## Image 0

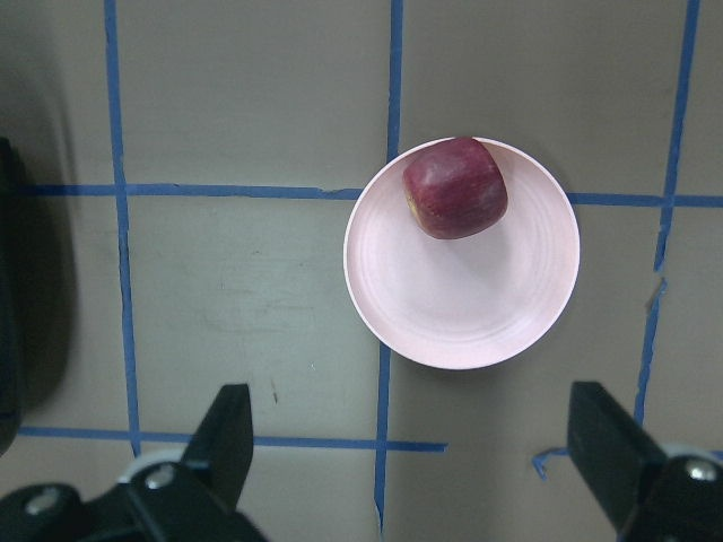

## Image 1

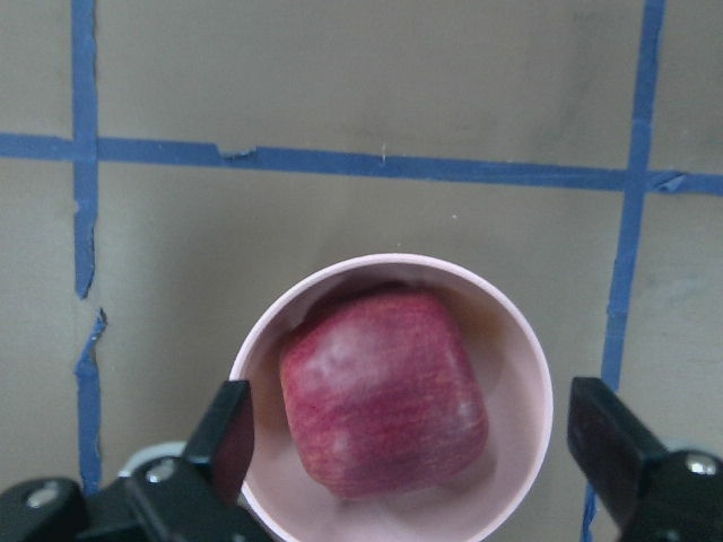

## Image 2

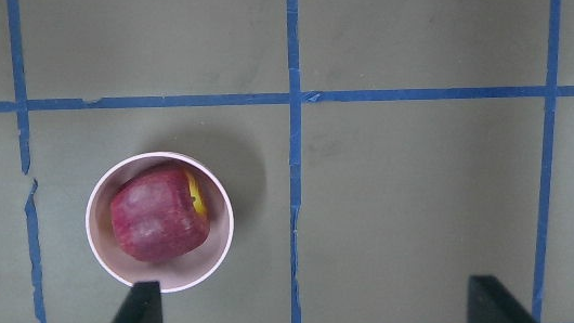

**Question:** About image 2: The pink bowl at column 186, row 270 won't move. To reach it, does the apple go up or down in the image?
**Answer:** Down

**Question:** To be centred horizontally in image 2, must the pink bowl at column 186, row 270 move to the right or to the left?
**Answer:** Right

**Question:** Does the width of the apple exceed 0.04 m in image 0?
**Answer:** Yes

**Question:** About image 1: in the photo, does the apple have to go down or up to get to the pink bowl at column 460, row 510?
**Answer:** Down

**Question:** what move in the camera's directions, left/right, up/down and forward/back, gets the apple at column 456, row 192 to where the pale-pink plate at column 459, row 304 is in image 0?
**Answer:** Right 0.019 m, down 0.087 m, forward 0.091 m

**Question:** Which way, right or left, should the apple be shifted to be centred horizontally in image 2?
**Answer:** Right

